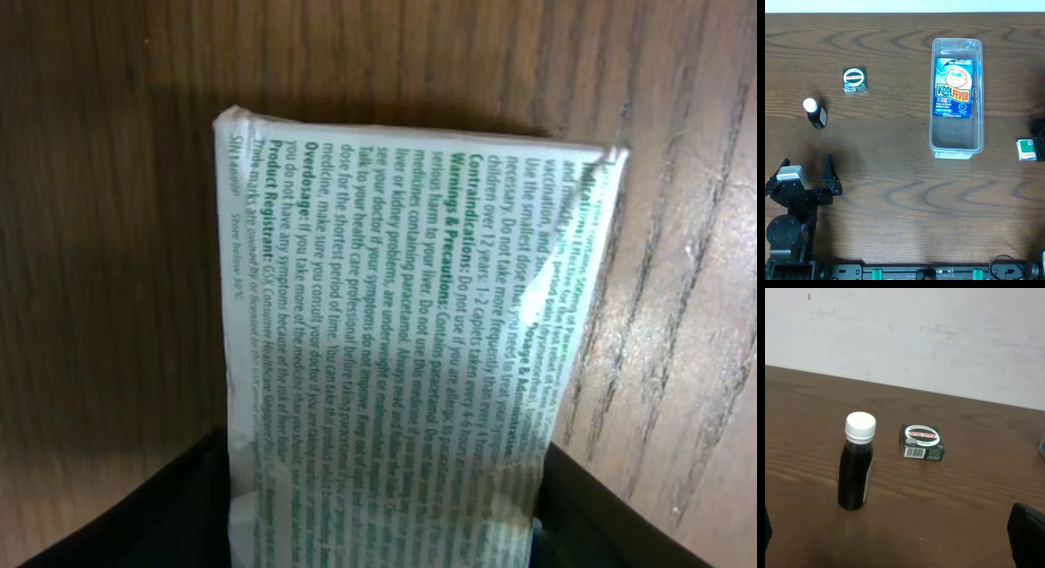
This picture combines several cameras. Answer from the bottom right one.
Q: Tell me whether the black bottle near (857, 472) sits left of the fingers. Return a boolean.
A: True
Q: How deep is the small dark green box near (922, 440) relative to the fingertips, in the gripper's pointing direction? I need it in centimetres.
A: About 26.8 centimetres
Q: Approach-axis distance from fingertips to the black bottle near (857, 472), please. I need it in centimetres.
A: About 14.6 centimetres
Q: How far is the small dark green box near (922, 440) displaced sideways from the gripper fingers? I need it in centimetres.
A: 6.0 centimetres to the right
